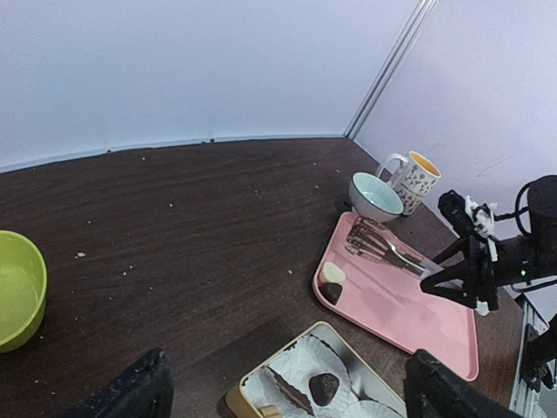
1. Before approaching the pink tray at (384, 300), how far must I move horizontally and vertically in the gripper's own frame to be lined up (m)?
right 0.138; down 0.185
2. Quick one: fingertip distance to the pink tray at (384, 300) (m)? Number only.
0.339
